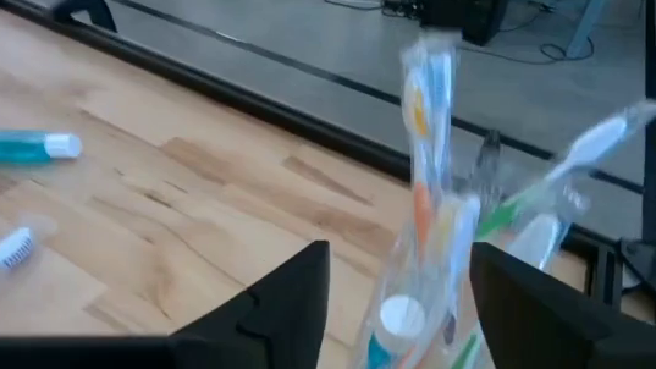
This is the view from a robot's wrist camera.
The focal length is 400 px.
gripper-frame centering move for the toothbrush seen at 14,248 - left: 27.0 cm; down: 8.7 cm
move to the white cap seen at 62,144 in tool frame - left: 29.0 cm; down: 3.3 cm; forward: 26.1 cm
